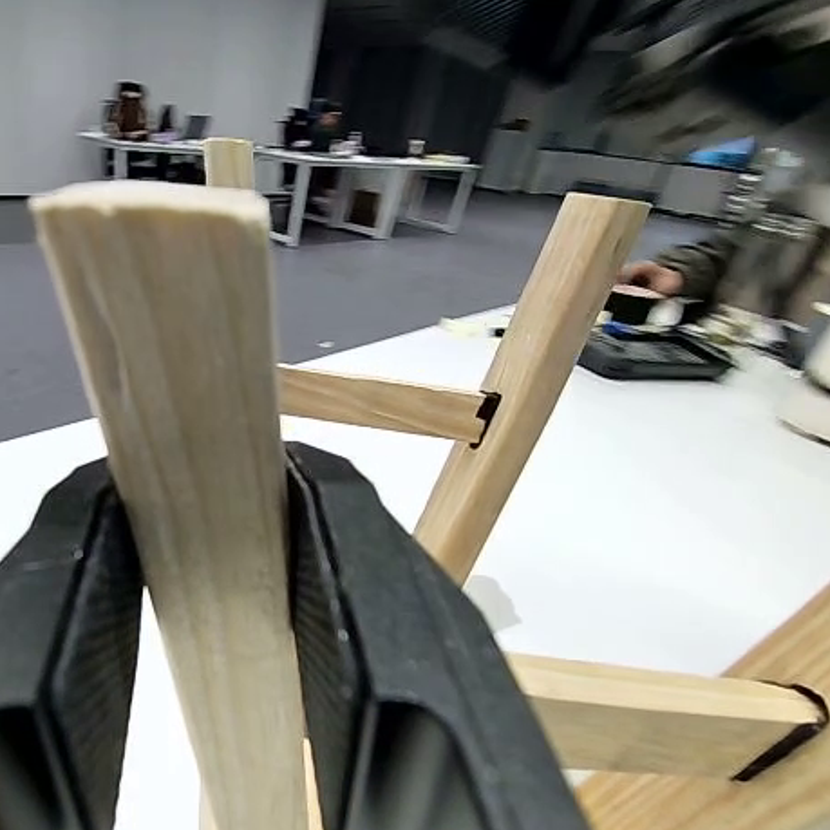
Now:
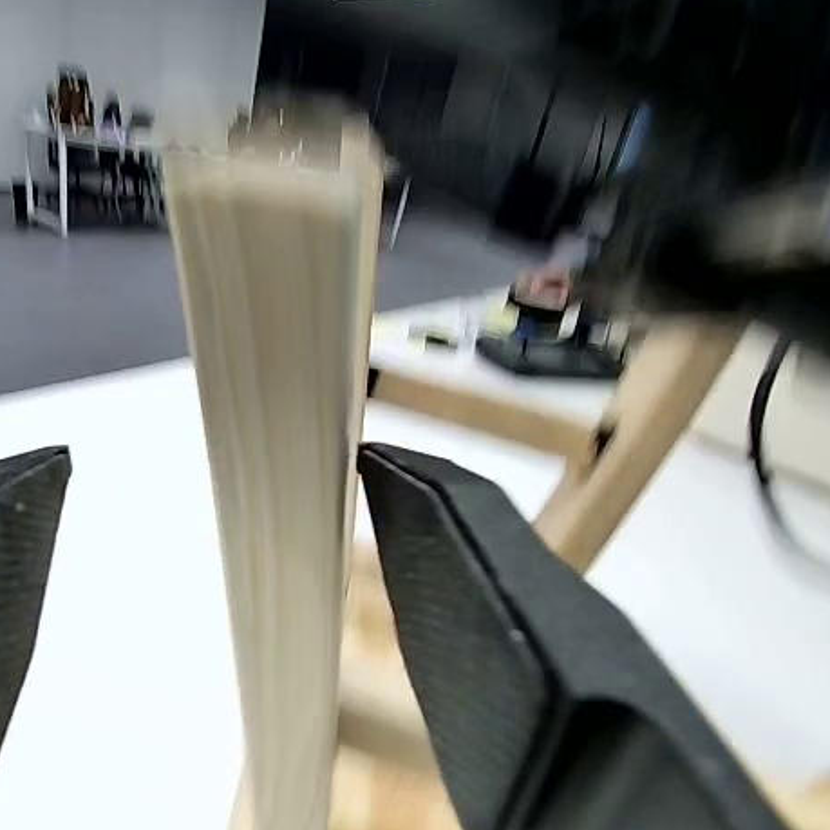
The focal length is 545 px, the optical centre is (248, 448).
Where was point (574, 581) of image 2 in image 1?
on the gripper
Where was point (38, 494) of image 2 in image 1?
on the gripper
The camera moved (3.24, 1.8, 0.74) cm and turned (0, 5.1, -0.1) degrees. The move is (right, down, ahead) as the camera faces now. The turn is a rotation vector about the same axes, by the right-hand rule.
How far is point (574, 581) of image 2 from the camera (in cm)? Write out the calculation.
Match in image 1: it moves with the camera, so can't triangulate
Depth by eye: about 5.8 cm
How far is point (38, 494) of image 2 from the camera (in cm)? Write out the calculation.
Match in image 1: it moves with the camera, so can't triangulate
Depth by eye: about 8.9 cm
